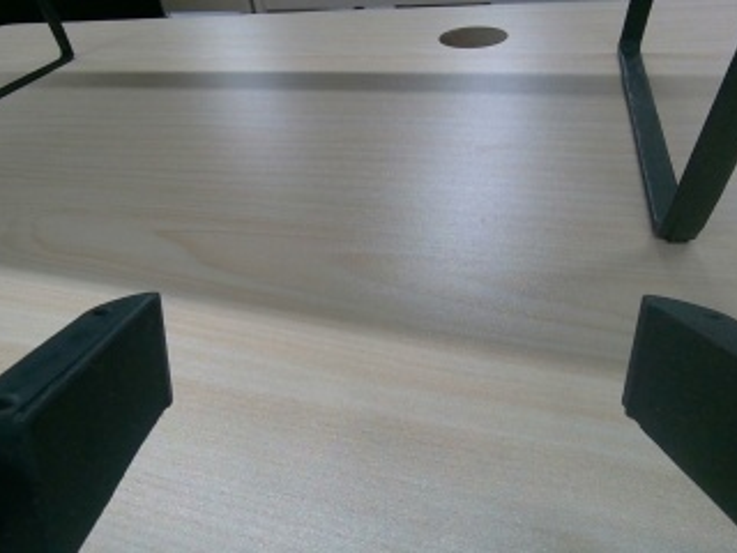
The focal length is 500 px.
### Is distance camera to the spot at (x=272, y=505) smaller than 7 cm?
No.

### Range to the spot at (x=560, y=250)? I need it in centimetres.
25.1 cm.

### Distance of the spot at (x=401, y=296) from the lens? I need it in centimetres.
23.7 cm.

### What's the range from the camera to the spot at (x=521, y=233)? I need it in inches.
10.4 in.

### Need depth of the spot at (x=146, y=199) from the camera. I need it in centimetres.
32.1 cm.

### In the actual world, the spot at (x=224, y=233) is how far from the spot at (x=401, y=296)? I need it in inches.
4.5 in.

